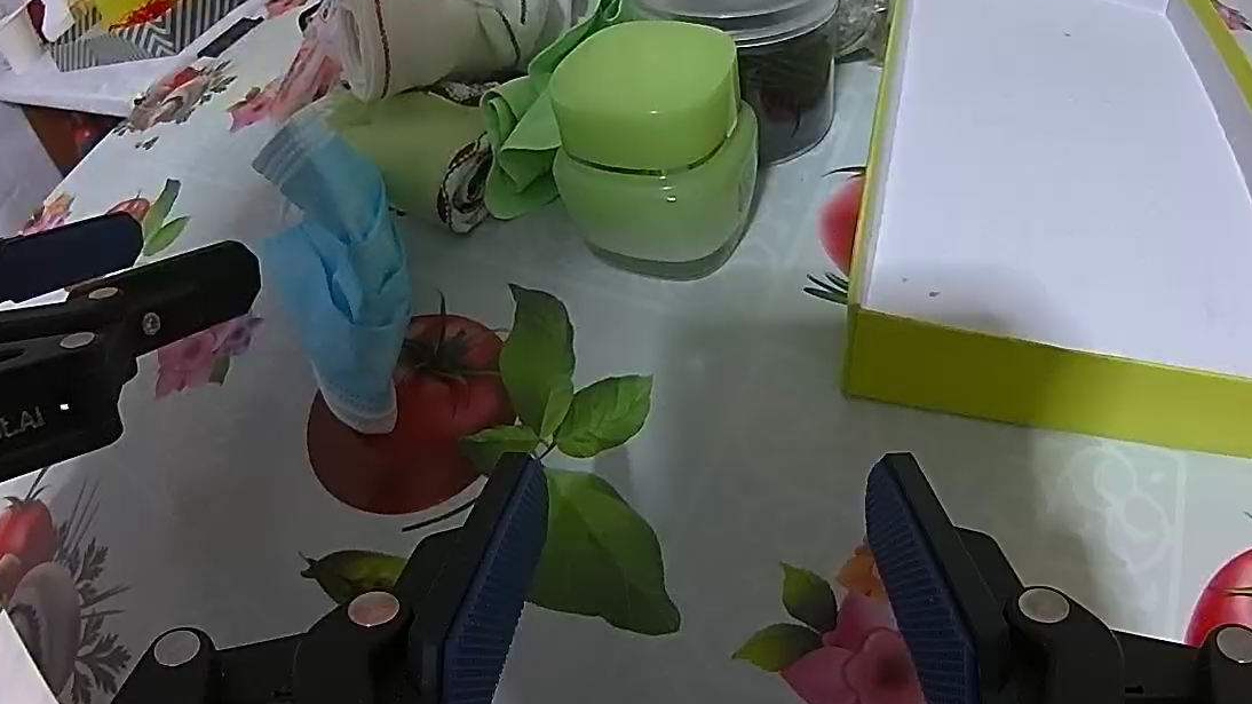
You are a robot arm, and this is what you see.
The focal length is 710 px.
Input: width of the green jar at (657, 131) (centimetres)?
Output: 5.2 cm
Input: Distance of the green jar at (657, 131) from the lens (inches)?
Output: 6.5 in
